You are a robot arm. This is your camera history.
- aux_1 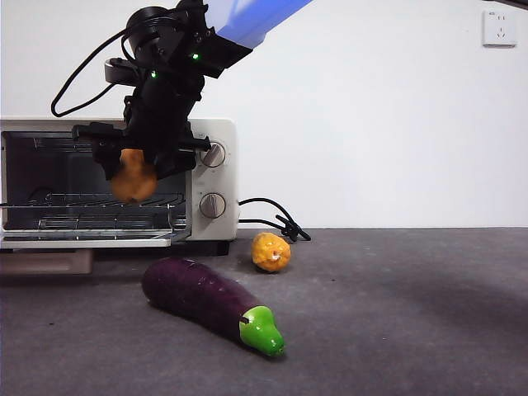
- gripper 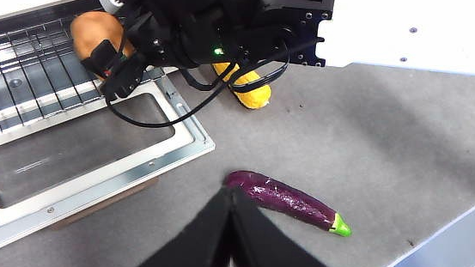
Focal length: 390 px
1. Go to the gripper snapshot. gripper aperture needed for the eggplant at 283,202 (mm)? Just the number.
35
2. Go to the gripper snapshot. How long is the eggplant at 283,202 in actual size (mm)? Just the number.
170
